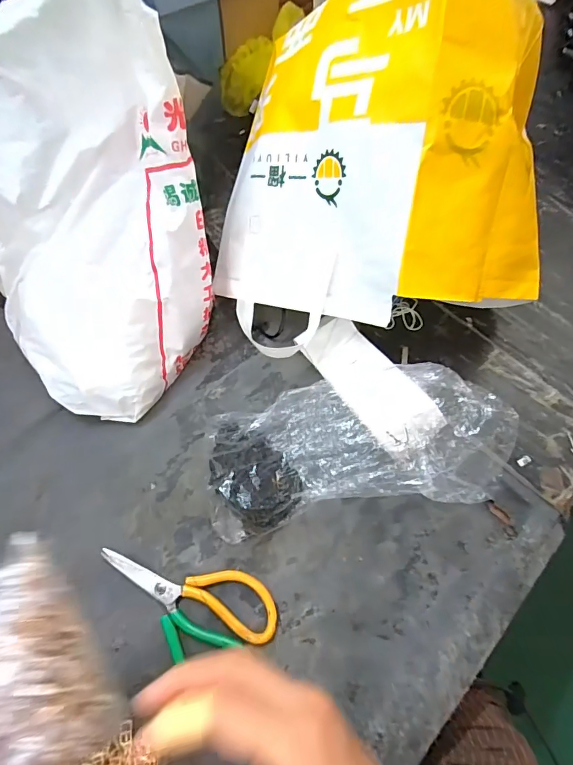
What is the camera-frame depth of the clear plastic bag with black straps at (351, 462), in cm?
45.1
